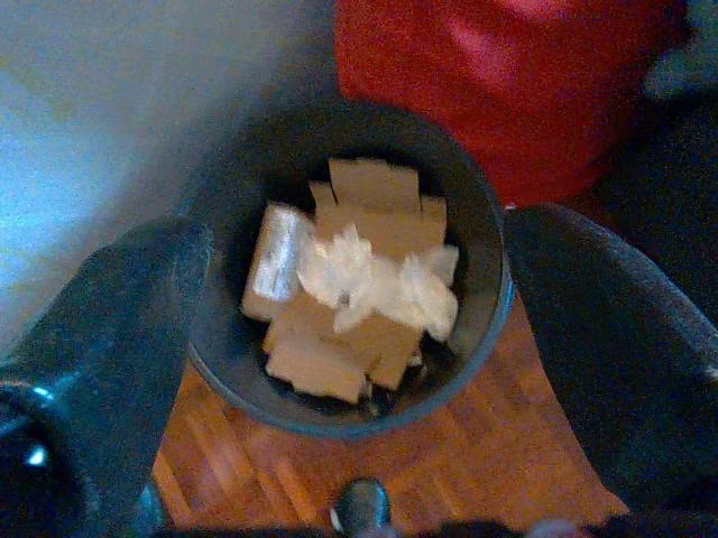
<question>At which pixel can you see the bin, and how far away, in millimeters?</question>
<answer>column 226, row 202, 446 mm</answer>
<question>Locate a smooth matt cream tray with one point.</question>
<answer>Smooth matt cream tray not found.</answer>
